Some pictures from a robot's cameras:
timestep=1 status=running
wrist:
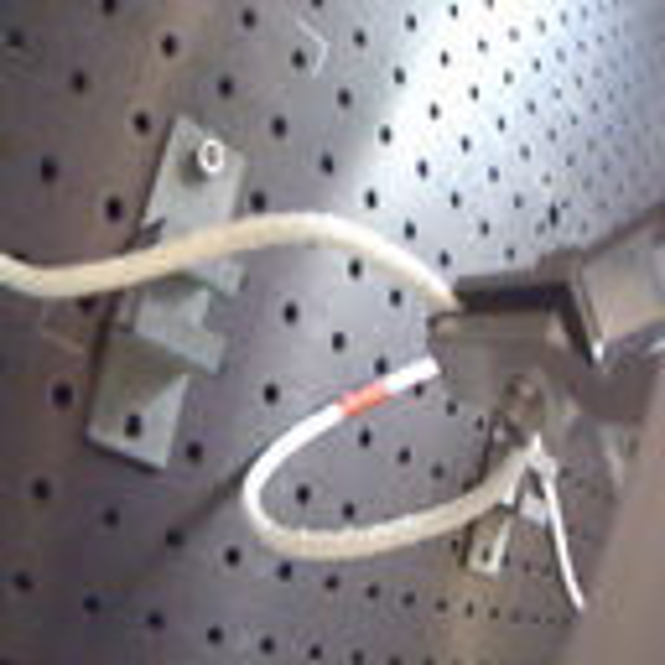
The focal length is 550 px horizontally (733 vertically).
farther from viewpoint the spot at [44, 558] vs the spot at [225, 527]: The spot at [225, 527].
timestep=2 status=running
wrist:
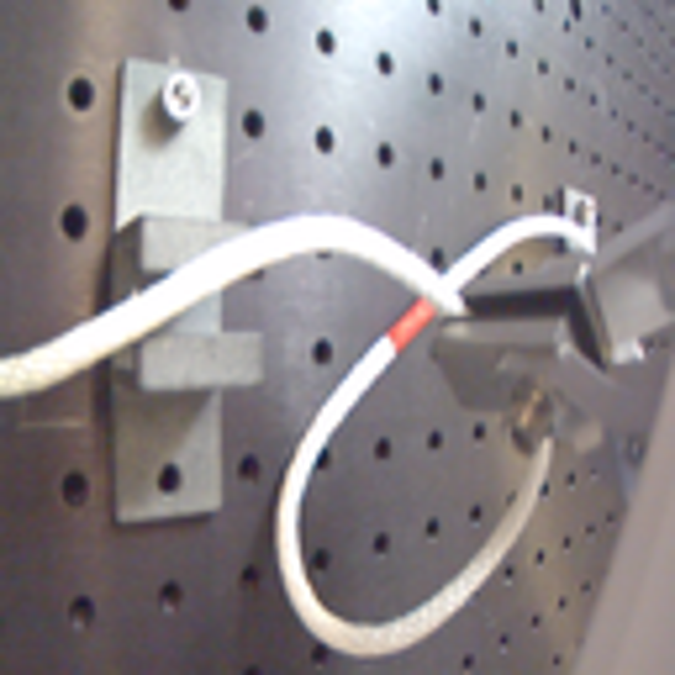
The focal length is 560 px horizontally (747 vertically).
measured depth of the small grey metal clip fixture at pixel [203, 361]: 115 mm.
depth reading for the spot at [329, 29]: 167 mm.
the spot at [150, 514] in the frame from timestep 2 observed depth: 133 mm.
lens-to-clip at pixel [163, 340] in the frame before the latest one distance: 152 mm.
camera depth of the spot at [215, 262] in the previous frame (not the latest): 162 mm.
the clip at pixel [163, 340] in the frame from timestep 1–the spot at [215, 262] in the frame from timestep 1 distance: 24 mm.
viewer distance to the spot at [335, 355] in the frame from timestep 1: 224 mm.
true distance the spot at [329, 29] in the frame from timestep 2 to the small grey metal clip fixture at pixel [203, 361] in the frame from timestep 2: 98 mm.
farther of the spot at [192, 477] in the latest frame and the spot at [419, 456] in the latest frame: The spot at [419, 456] in the latest frame.
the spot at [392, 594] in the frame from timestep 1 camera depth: 247 mm.
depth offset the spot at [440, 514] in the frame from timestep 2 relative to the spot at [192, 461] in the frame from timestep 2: 62 mm.
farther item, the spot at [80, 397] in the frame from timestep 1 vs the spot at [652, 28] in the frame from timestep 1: The spot at [652, 28] in the frame from timestep 1.
